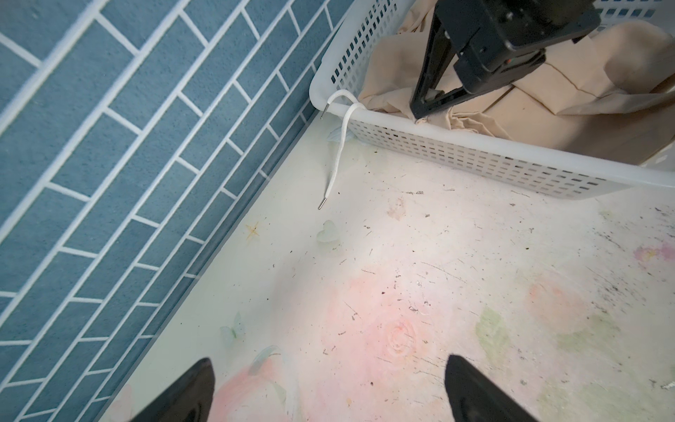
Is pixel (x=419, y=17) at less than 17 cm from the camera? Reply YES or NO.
NO
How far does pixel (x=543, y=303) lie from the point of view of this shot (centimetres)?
24
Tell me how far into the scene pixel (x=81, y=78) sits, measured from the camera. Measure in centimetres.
22
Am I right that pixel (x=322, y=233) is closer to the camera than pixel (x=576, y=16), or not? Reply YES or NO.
NO
